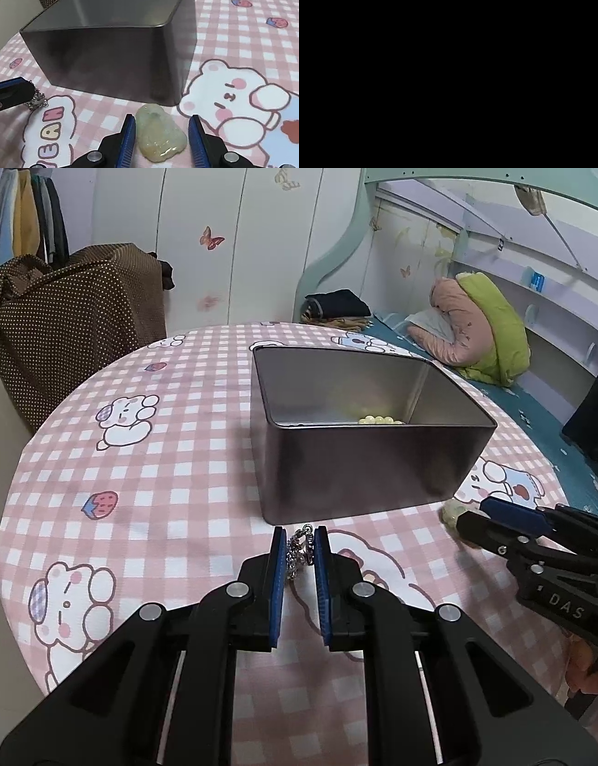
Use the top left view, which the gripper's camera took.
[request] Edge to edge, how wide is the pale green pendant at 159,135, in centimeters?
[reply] 3.0 cm.
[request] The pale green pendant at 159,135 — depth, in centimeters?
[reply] 12.2 cm.
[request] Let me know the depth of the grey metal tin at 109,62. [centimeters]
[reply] 12.5 cm.
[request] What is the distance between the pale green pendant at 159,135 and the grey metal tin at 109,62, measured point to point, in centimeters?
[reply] 5.8 cm.
